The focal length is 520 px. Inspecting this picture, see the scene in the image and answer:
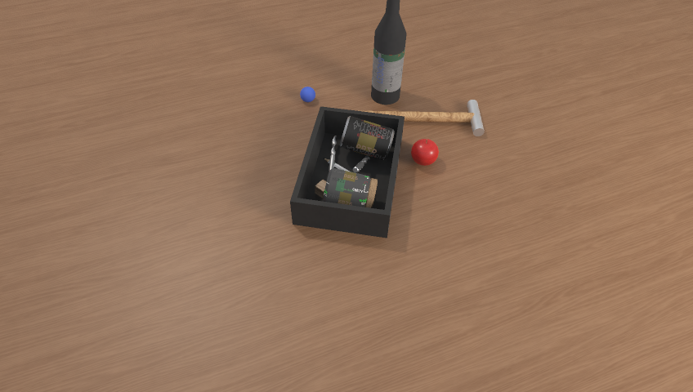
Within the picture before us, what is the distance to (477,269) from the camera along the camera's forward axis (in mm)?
1022

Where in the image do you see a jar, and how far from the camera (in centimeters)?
[350,189], 104.6 centimeters

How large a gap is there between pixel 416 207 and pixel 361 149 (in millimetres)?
178

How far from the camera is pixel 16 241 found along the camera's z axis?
1054mm

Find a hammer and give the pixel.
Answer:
[444, 117]

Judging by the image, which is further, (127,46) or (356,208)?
(127,46)

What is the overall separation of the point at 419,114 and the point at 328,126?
0.231 meters

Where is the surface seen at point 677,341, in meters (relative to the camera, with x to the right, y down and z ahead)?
(0.590, 0.260, 0.926)

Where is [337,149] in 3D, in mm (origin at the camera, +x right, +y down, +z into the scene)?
(-20, -112, 1236)

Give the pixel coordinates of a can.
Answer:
[367,138]

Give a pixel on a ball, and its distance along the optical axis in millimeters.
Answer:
(307, 94), 1324 millimeters

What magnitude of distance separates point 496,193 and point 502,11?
0.801 metres

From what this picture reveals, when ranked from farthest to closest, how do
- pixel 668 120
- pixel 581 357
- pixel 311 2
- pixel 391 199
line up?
pixel 311 2 → pixel 668 120 → pixel 391 199 → pixel 581 357

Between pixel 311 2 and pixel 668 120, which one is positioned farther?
pixel 311 2

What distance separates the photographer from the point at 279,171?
119.1 cm

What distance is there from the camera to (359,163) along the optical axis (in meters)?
1.106

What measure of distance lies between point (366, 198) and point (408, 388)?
14.66 inches

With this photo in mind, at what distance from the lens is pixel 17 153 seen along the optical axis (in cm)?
122.0

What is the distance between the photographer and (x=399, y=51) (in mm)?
1238

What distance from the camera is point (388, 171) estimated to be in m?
1.189

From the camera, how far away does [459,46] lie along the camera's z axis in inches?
60.34
